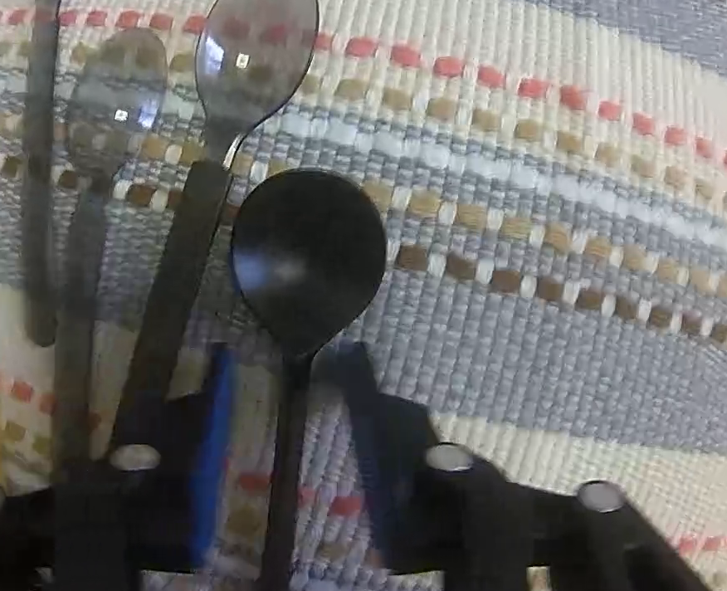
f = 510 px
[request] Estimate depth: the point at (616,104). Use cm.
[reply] 13.5 centimetres.
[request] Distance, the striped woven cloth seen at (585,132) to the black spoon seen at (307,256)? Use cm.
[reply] 8.8 centimetres.
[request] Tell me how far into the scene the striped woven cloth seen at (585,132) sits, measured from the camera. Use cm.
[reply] 13.4 centimetres.
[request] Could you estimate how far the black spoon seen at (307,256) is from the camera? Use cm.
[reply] 12.3 centimetres.
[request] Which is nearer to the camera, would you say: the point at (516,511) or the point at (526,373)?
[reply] The point at (516,511).
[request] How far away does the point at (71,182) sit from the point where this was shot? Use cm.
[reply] 13.3 centimetres.
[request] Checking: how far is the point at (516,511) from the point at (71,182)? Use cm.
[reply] 14.3 centimetres.
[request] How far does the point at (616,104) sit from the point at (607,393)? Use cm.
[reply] 8.5 centimetres.
